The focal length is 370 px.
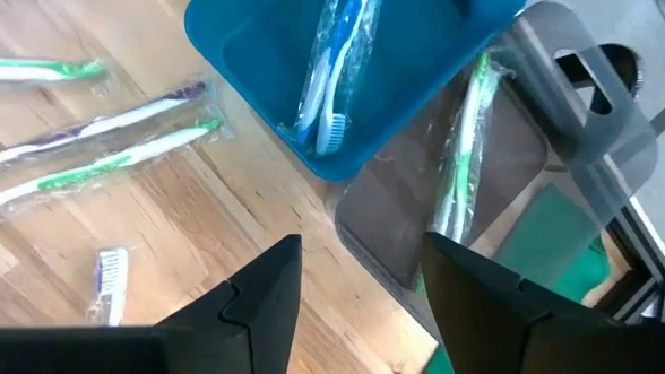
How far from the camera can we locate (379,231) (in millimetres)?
284

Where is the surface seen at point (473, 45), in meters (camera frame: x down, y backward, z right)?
(-0.092, -0.236, 0.092)

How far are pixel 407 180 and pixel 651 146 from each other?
0.555 ft

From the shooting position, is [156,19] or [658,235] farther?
[658,235]

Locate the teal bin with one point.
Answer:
(416, 76)

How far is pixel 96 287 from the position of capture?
0.245 metres

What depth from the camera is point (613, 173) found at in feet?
0.927

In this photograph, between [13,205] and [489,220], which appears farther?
[489,220]

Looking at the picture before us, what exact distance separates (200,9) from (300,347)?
237 mm

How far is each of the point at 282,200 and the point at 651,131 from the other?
0.262 meters

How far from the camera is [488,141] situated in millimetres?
295

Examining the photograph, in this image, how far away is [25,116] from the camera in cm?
22.9

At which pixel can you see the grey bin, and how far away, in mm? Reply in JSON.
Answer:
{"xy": [495, 194], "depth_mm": 301}

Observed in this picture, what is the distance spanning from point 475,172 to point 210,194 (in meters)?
0.189

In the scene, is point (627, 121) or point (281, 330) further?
point (627, 121)

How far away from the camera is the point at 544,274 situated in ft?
1.023

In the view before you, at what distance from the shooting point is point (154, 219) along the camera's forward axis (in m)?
0.250

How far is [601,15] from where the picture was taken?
1.026 ft

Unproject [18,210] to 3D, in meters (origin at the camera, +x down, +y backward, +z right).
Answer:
(0.015, -0.232, -0.201)
